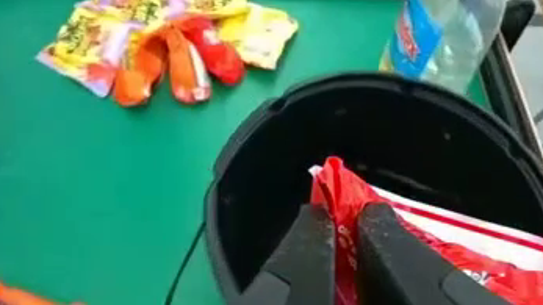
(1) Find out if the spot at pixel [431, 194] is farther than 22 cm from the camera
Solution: Yes
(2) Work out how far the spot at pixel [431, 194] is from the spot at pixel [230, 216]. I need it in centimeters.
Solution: 14.9
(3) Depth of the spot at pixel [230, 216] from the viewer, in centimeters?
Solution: 26.5
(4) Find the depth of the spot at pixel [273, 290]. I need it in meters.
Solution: 0.069
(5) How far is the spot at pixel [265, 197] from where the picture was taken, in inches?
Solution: 12.3
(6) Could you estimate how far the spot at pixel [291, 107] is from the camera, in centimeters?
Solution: 28.6
